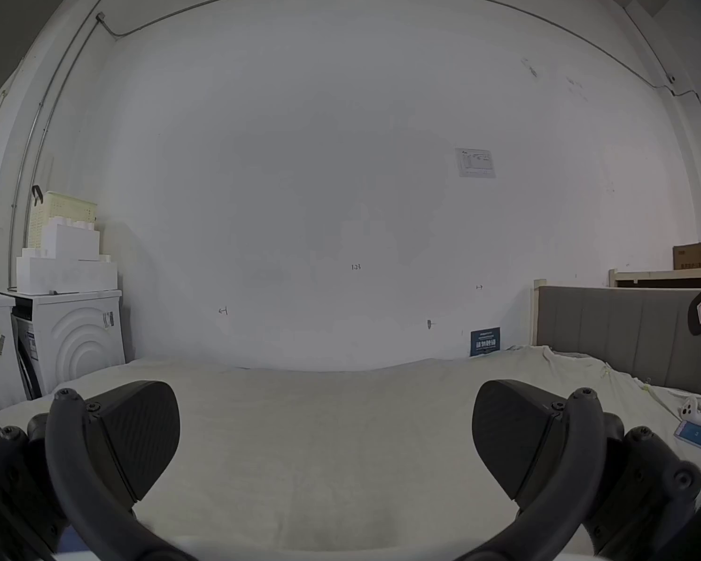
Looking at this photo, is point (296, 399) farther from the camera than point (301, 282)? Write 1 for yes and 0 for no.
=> 0
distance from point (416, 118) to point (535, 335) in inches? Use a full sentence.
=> A straight line from point (416, 118) to point (535, 335) would be 51.0 inches long.
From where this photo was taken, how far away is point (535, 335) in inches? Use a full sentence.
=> Relative to the camera, point (535, 335) sits at a depth of 46.1 inches.
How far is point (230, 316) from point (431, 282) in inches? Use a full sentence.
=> In the real scene, point (230, 316) and point (431, 282) are separated by 38.3 inches, point to point.
